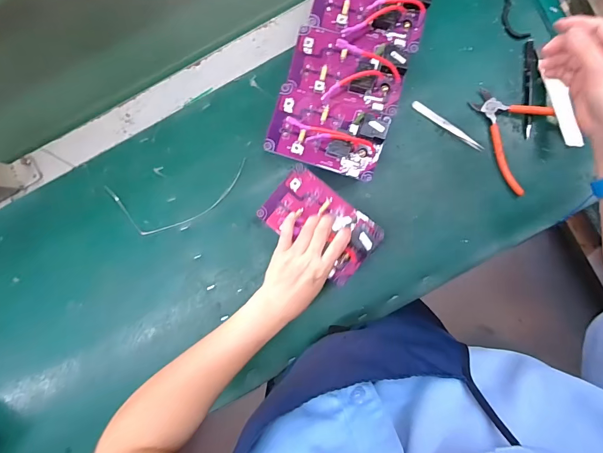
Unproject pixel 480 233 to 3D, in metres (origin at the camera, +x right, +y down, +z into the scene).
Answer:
(0.248, 0.009, 0.486)

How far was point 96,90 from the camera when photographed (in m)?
0.572

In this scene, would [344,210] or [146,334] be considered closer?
[344,210]

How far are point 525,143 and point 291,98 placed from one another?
1.082 feet

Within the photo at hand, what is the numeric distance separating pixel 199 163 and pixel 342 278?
0.261 meters

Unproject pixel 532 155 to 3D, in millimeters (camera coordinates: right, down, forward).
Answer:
(324, -99, 489)

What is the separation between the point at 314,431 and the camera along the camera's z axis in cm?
26.3

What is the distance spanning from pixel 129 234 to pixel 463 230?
462 mm

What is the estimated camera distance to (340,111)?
1.458 ft

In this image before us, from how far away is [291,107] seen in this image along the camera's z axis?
0.441 metres

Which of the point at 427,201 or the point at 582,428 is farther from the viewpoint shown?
the point at 427,201

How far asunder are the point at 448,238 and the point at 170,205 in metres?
0.391

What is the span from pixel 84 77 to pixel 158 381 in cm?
46.9

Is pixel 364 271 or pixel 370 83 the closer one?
pixel 370 83

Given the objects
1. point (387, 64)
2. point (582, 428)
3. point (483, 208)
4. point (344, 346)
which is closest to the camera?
point (582, 428)

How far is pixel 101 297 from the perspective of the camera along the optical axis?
1.708ft

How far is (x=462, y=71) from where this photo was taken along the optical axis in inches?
19.52

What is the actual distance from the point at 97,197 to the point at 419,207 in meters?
0.447

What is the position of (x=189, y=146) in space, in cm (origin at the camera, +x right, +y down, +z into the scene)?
(-15.7, -11.3, 52.2)

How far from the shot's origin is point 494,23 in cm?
49.4

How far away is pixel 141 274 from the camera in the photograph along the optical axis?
51.9 centimetres

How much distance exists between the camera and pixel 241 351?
1.241 feet

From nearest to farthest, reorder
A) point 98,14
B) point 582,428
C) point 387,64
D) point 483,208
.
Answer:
point 582,428, point 387,64, point 483,208, point 98,14
